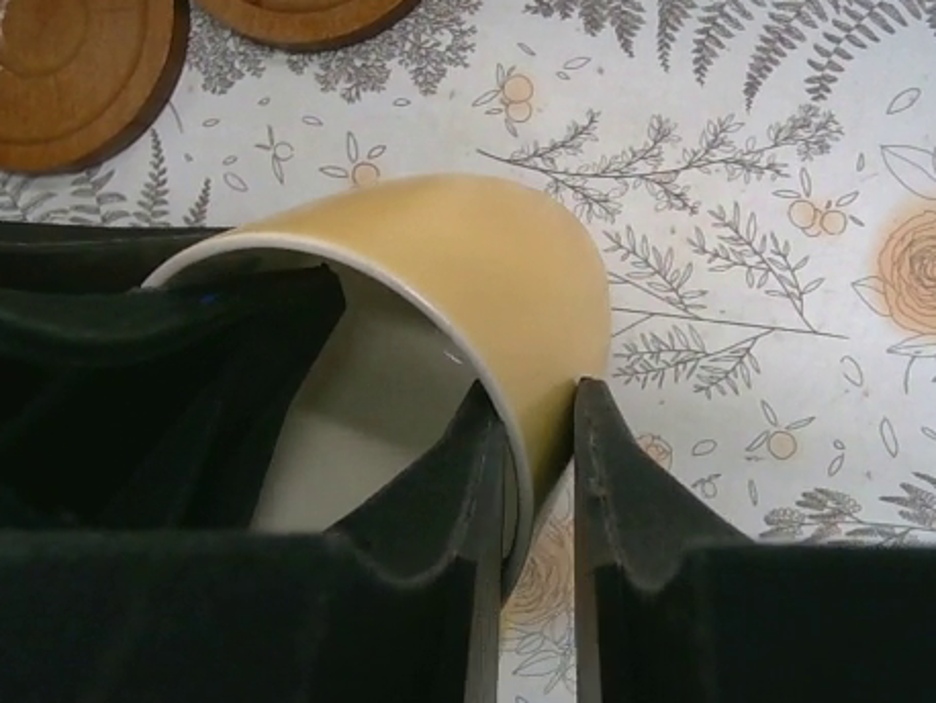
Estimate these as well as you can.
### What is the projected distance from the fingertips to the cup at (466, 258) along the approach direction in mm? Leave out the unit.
10

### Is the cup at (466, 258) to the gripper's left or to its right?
left

